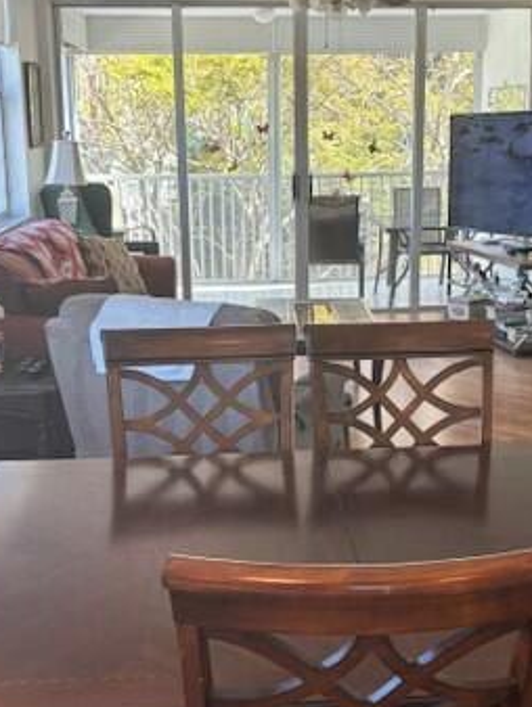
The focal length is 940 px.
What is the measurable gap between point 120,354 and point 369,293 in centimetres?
551

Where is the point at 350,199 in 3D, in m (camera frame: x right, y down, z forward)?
(0.63, -1.13, 6.91)

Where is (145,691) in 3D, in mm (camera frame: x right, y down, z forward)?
(-154, 436, 1222)

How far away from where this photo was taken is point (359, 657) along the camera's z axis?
3.47ft

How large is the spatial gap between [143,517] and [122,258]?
398 cm

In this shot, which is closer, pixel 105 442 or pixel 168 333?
pixel 168 333

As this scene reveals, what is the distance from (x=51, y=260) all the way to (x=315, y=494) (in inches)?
129

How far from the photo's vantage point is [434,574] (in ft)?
3.19

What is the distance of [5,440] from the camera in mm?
3764

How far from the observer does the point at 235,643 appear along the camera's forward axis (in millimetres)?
1040

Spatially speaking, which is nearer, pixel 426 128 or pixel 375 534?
pixel 375 534

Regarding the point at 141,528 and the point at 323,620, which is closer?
the point at 323,620

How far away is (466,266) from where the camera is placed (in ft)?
22.7

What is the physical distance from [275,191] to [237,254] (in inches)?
23.5

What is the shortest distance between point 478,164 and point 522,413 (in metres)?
2.28

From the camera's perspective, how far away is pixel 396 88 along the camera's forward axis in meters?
7.09

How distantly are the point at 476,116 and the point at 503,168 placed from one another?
0.42 m

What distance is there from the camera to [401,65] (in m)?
7.05

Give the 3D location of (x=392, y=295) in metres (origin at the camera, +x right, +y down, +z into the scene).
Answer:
(1.01, -0.45, 7.44)

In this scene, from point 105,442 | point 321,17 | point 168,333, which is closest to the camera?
point 168,333

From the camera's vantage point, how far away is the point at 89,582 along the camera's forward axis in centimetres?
152

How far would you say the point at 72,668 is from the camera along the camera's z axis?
1.27 metres

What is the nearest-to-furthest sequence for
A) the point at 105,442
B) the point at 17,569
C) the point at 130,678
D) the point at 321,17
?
the point at 130,678 < the point at 17,569 < the point at 105,442 < the point at 321,17
